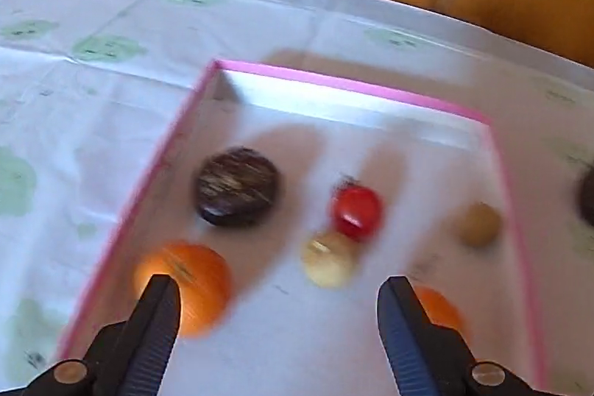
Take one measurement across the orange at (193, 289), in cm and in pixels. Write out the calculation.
Actual size ≈ 3.7 cm
Opposite edges: (152, 252), (221, 314)
Size in pixels = √((221 − 152)² + (314 − 252)²) = 93 px
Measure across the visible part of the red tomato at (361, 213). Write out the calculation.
Actual size ≈ 2.6 cm
Opposite edges: (331, 202), (380, 221)
Size in pixels = √((380 − 331)² + (221 − 202)²) = 53 px
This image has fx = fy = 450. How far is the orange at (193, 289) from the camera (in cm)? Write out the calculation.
Depth = focal length × actual size ÷ size in pixels = 450 × 3.7 ÷ 93 = 17.9 cm
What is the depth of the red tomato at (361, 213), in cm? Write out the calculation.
Depth = focal length × actual size ÷ size in pixels = 450 × 2.6 ÷ 53 = 22.1 cm
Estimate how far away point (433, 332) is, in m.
0.087
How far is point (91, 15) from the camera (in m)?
0.398
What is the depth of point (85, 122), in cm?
28.6
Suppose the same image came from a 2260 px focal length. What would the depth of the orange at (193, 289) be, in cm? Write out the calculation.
Depth = focal length × actual size ÷ size in pixels = 2260 × 3.7 ÷ 93 = 89.9 cm
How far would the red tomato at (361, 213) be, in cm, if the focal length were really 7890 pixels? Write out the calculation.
Depth = focal length × actual size ÷ size in pixels = 7890 × 2.6 ÷ 53 = 387.1 cm
